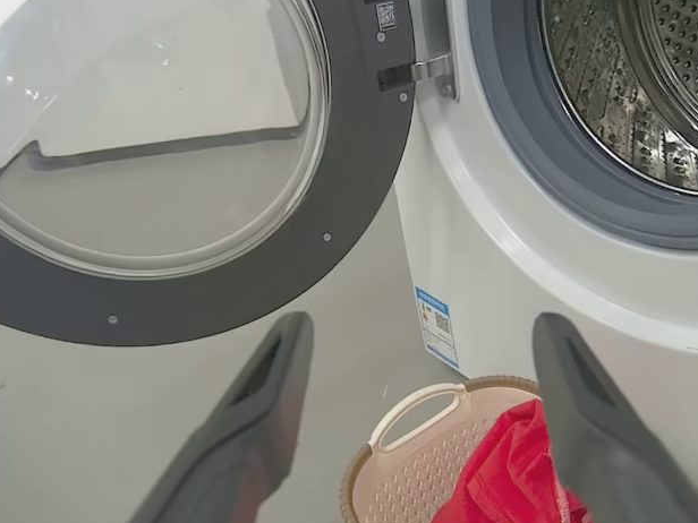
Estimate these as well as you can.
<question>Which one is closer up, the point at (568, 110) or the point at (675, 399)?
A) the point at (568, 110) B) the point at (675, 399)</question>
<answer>B) the point at (675, 399)</answer>
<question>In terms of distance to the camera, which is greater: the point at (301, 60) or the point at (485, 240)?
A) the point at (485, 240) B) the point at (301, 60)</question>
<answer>A) the point at (485, 240)</answer>
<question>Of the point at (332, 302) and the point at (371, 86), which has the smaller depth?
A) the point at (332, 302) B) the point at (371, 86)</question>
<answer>B) the point at (371, 86)</answer>
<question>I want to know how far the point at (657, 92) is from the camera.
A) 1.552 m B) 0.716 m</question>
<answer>B) 0.716 m</answer>
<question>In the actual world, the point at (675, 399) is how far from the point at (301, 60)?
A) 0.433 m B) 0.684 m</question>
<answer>A) 0.433 m</answer>
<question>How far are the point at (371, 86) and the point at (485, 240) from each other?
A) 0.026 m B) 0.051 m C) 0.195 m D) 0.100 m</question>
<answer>C) 0.195 m</answer>
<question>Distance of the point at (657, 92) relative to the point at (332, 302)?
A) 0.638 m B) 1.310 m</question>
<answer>A) 0.638 m</answer>
